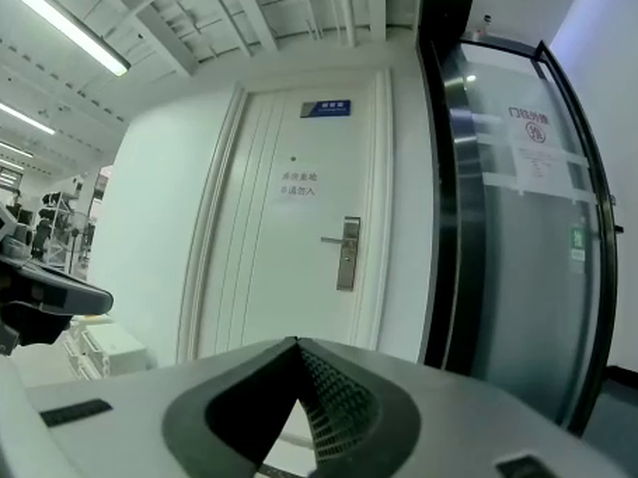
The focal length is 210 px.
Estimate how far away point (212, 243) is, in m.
1.167
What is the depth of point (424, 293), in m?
0.825
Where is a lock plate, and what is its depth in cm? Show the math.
Pixel: (345, 255)
Endpoints: (344, 291), (352, 217)
Size in the image = sqrt((352 - 344)^2 + (291 - 217)^2) = 74 px
True size ≈ 34.8 cm
Depth = focal length * true size / size in the image = 210 * 34.8 / 74 = 98.8 cm
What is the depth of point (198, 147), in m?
1.312
